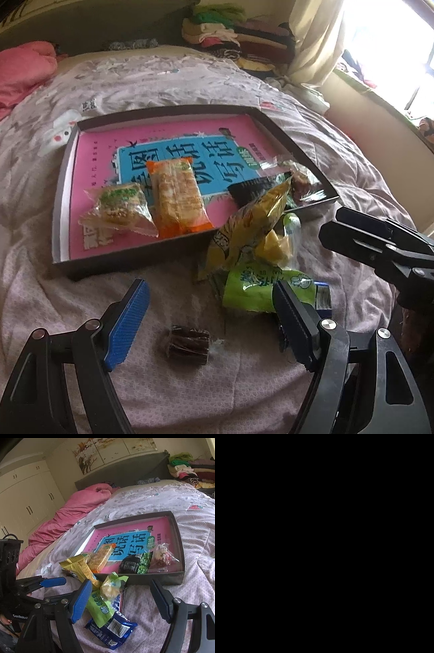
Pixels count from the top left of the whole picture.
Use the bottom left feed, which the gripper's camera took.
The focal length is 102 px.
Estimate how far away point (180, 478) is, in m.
1.004
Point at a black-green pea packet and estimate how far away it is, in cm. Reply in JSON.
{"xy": [136, 564], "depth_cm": 17.7}
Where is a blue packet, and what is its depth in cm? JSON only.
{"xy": [113, 631], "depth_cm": 11.7}
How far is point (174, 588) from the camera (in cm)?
14.8
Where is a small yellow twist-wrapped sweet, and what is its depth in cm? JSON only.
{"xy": [109, 589], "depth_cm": 15.2}
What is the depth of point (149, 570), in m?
0.163
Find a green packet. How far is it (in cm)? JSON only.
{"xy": [101, 607], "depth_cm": 13.4}
